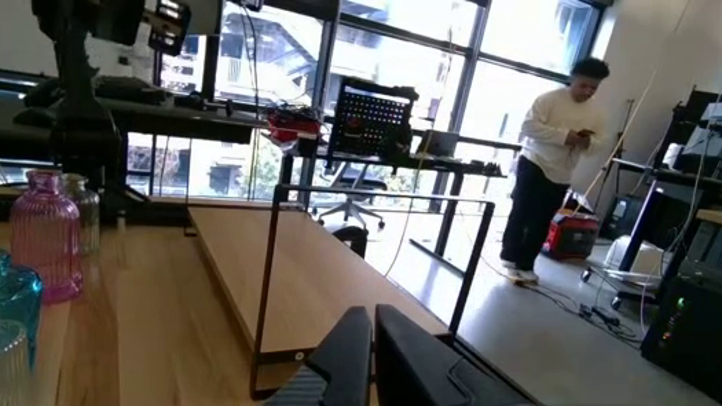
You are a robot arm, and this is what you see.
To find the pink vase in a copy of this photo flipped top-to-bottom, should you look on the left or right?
Left.
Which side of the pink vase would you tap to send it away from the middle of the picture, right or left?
Right.
